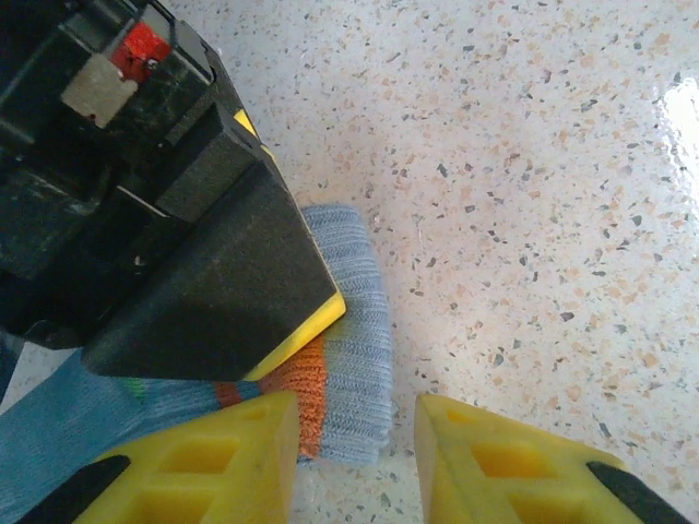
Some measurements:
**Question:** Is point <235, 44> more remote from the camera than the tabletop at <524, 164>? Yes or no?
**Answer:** yes

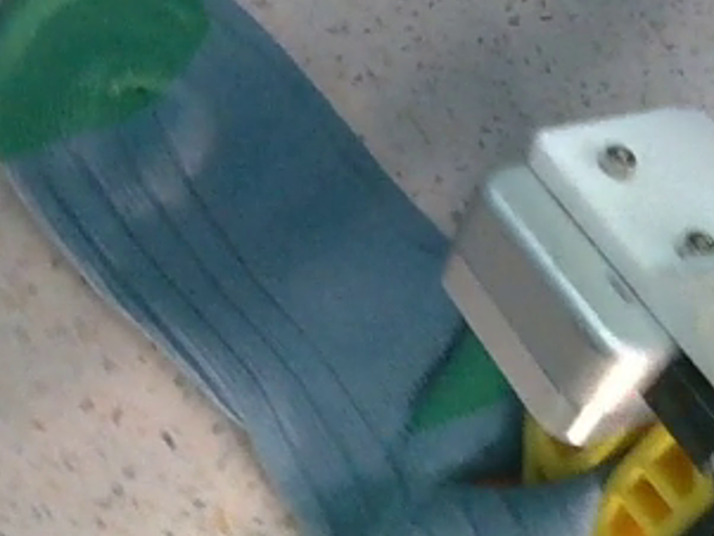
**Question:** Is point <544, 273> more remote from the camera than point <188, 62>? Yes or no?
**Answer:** no

